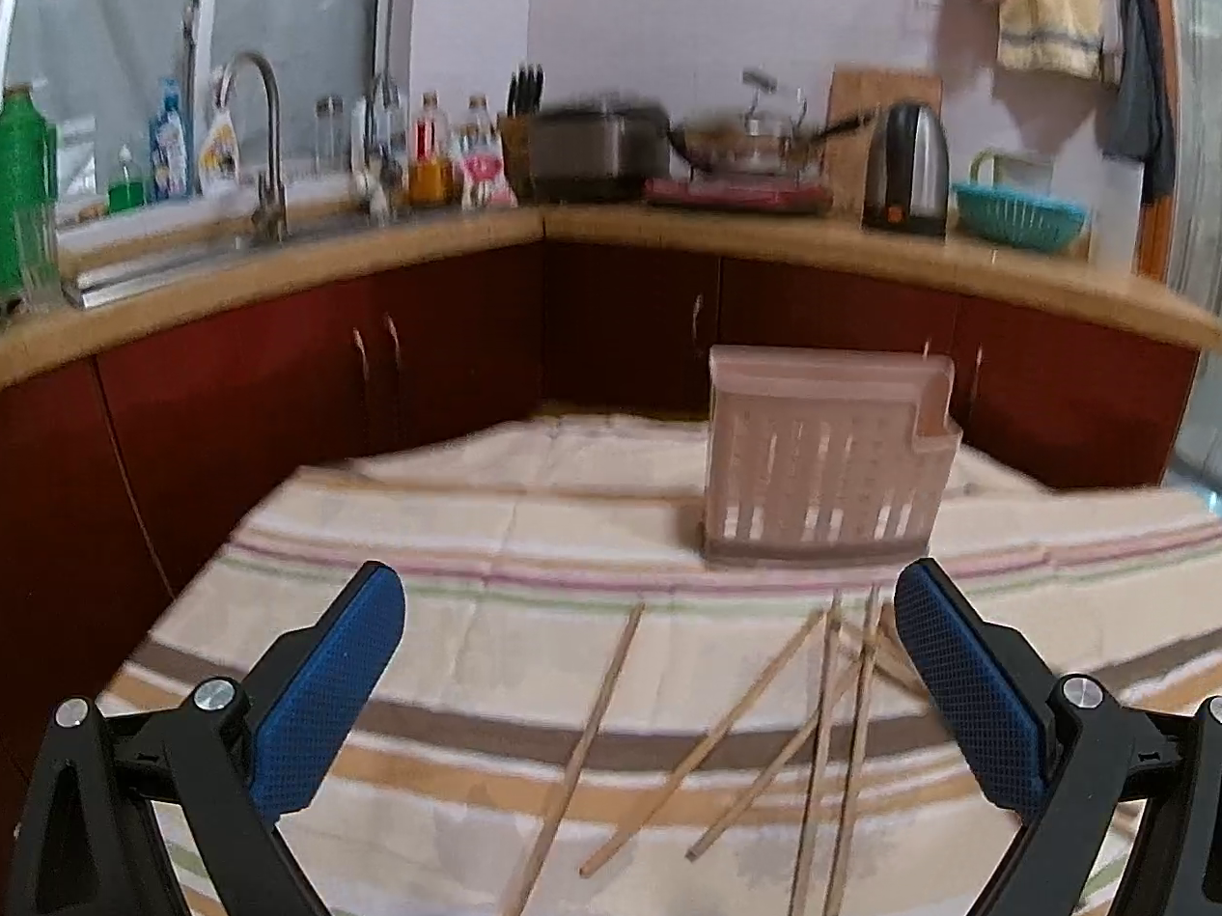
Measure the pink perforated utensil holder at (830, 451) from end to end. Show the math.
True size ≈ 15.6 cm
Opposite edges: (828, 563), (837, 352)
Apparent size = √((837 − 828)² + (563 − 352)²) = 211 px
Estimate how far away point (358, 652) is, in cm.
8.9
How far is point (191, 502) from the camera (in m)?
0.557
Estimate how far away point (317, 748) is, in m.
0.071
